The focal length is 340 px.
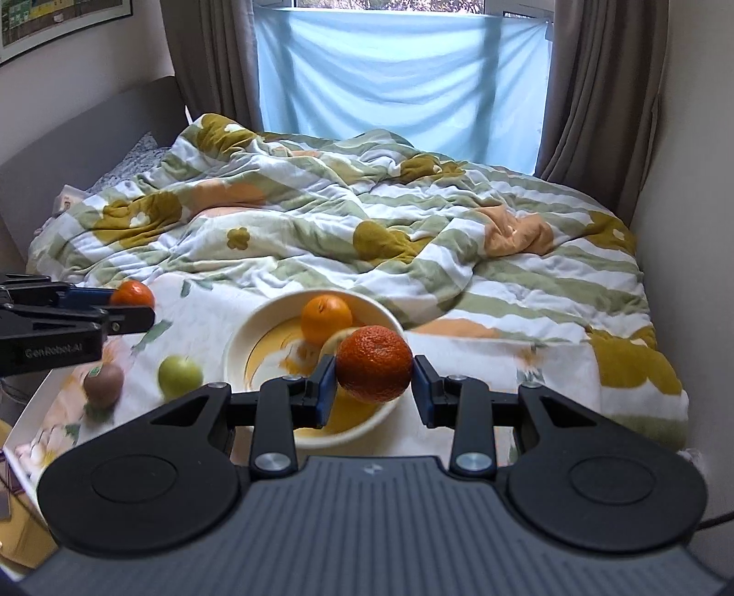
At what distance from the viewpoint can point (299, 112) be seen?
148.9 centimetres

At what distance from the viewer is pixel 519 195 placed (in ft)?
3.312

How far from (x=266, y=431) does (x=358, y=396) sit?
2.75 inches

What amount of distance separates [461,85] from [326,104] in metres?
0.619

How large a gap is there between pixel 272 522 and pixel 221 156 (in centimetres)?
117.3

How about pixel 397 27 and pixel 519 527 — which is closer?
pixel 519 527

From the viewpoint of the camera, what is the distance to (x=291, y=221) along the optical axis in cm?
82.7

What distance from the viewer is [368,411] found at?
1.048ft

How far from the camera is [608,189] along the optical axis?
108.9 centimetres

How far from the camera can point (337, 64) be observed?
1291mm

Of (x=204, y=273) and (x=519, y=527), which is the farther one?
(x=204, y=273)

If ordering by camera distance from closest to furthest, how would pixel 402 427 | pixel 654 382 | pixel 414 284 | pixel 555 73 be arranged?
pixel 402 427 → pixel 654 382 → pixel 414 284 → pixel 555 73

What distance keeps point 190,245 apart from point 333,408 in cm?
68.6

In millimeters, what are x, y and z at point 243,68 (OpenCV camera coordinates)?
(-561, -935, 1210)

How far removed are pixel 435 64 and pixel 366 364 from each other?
1.421 metres

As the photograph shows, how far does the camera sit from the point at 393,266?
2.233 ft

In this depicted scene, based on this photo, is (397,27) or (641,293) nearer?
(641,293)

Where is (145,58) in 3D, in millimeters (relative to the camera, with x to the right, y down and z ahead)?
(-1079, -1065, 1096)

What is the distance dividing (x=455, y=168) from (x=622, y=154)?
2.252ft

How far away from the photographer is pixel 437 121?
1.339m

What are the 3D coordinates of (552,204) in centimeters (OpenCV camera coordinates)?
(57.4, -24.4, 96.0)

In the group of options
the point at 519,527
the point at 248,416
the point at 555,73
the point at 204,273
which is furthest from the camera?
the point at 555,73

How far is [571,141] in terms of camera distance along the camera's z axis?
1041mm
